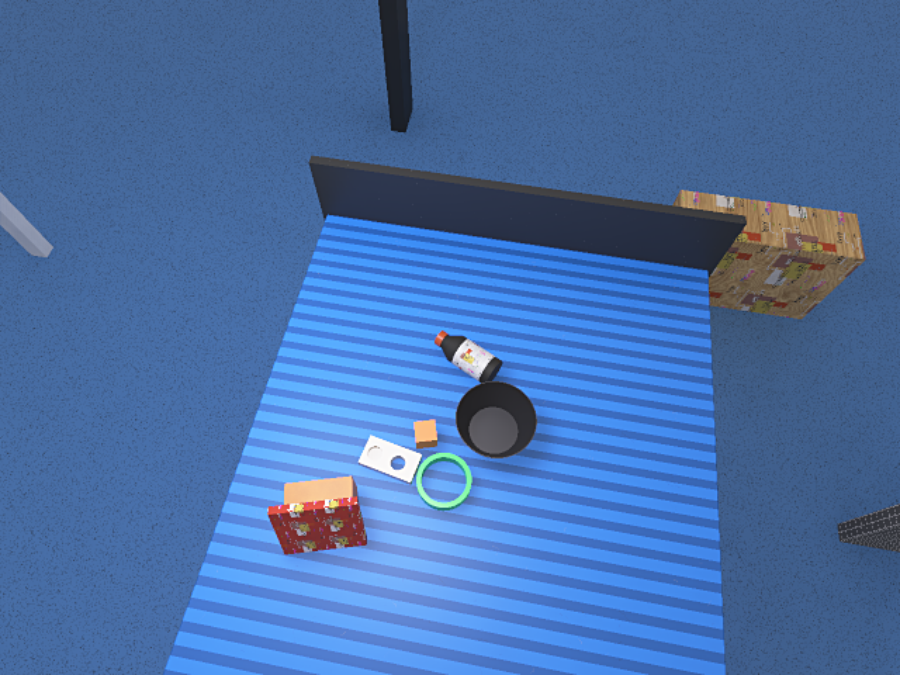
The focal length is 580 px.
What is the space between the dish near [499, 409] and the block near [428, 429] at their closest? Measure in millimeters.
38

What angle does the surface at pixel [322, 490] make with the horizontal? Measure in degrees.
0

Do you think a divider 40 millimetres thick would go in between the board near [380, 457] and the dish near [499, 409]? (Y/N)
Y.

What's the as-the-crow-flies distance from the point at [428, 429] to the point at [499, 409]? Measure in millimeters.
141

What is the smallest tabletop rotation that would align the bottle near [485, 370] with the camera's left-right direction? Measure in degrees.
37

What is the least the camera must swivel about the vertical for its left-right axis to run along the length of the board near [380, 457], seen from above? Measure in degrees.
21

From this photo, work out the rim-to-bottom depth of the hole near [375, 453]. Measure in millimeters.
10

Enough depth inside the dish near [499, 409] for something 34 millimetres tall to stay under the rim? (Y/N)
Y.

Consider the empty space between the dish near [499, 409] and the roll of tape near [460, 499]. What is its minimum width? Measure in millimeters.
25

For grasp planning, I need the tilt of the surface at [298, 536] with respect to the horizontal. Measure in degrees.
70

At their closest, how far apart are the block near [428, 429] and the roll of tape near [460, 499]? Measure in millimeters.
19

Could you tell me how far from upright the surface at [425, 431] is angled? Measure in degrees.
90

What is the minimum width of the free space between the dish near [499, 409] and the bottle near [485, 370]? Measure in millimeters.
16

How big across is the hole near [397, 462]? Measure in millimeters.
26

